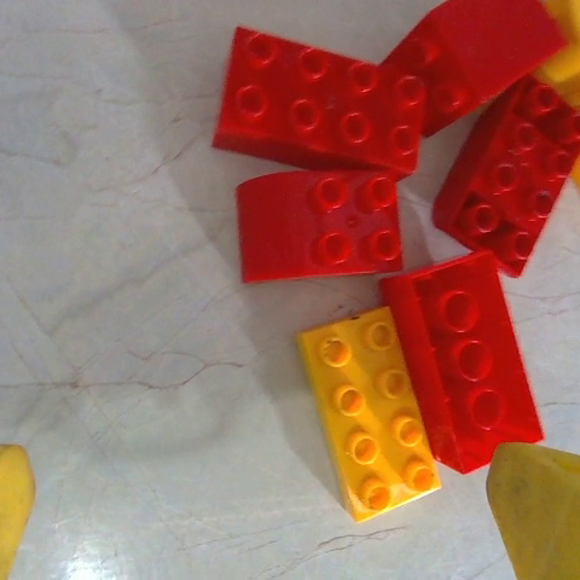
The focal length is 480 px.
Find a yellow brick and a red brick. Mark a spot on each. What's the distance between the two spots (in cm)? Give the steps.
Yellow brick: pixel (369, 411), depth ≈ 15.1 cm
Red brick: pixel (464, 359), depth ≈ 14.8 cm
Gap across the image ≈ 3.4 cm
Depth gap = 15.1 - 14.8 = 0.3 cm
Straight-line distance = sqrt(gap across the image^2 + depth gap^2) = sqrt(3.4^2 + 0.3^2) = 3.4 cm
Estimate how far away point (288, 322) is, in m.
0.158
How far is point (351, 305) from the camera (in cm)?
16.3
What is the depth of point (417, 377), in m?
0.151
